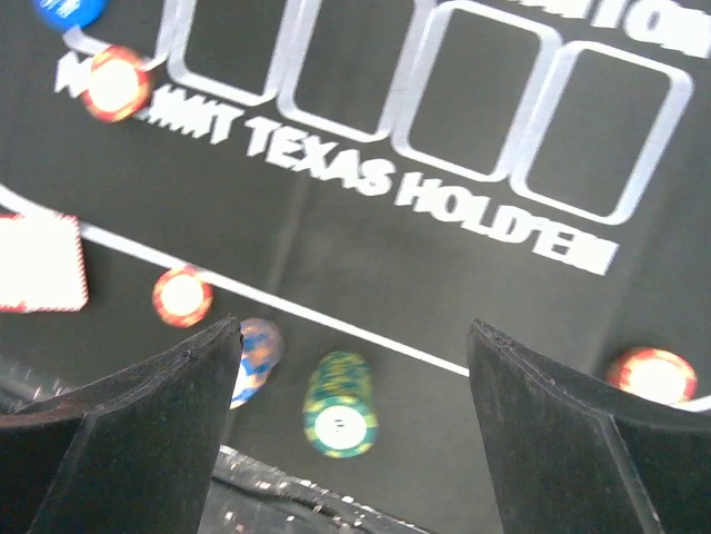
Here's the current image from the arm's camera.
1. Along the viewing direction, how far away is the spot at <328, 101>?
(A) 28.0 cm
(B) 18.7 cm
(C) 42.2 cm
A
2. Along the viewing direction, how far away is the spot at <663, 198>?
(A) 41.2 cm
(B) 26.5 cm
B
3. Along the viewing direction, how far away is the spot at <303, 279>?
(A) 62.1 cm
(B) 125.6 cm
(C) 15.2 cm
(D) 30.7 cm
D
4. Along the viewing direction, how far away is the spot at <456, 426>?
(A) 31.4 cm
(B) 14.9 cm
A
5. Along the viewing direction, how far away is the spot at <687, 276>?
(A) 17.9 cm
(B) 27.2 cm
B
